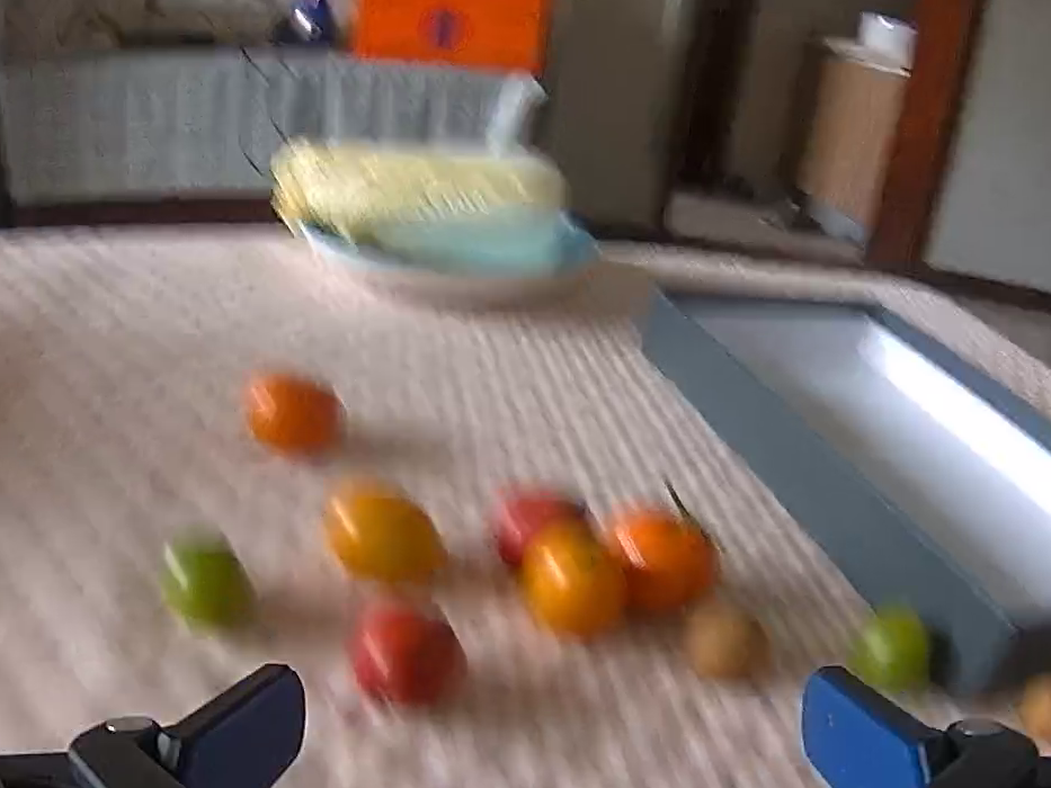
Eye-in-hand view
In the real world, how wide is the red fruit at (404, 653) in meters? I'd estimate 0.033 meters.
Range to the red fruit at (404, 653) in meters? Approximately 0.226 meters.
